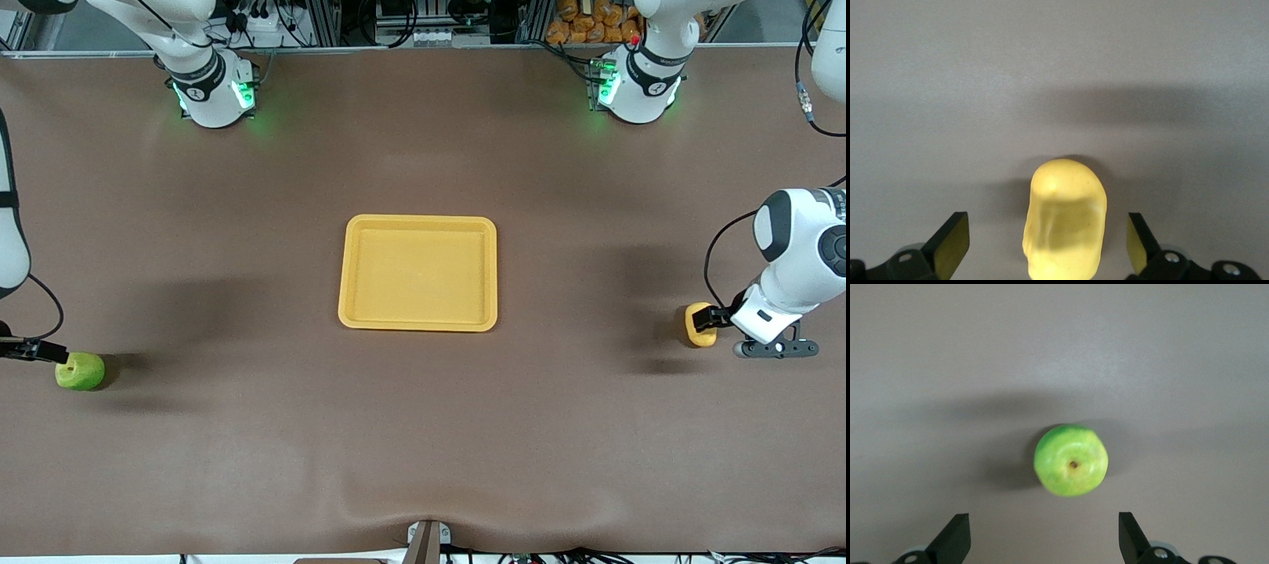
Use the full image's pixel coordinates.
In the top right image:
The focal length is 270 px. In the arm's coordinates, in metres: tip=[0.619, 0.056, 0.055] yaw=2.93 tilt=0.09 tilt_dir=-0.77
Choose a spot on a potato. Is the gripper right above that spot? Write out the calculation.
Potato: pixel (1064, 223)
Going straight down, the gripper lands at: (1048, 228)
Error right in the picture ≈ 0.010 m
Error up in the picture ≈ 0.003 m
Picture right, in the arm's axes = (cos(yaw), sin(yaw)) = (cos(2.93), sin(2.93)) = (-0.978, 0.210)
Picture up, in the arm's axes = (-sin(yaw), cos(yaw)) = (-0.210, -0.978)
Move = error right · picture right + error up · picture up = 0.010 · (-0.978, 0.210) + 0.003 · (-0.210, -0.978) = (-0.010, -0.001) m
New position = tip + move = (0.619, 0.056) + (-0.010, -0.001) = (0.609, 0.055) m
Distance to move = √((-0.010)² + (-0.001)²) = 0.010 m
Lined up (within 0.02 m)? 0.010 < 0.02, so yes
